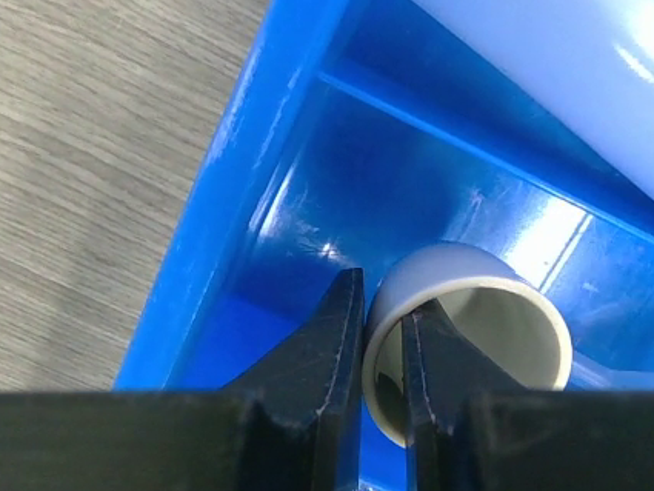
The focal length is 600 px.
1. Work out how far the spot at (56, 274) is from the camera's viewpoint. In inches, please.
8.1 inches
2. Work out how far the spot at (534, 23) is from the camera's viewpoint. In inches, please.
4.4 inches
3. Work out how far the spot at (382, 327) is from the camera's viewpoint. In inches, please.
4.6 inches
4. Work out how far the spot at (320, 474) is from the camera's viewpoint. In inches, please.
2.4 inches
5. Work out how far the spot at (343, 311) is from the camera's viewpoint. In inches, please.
4.5 inches
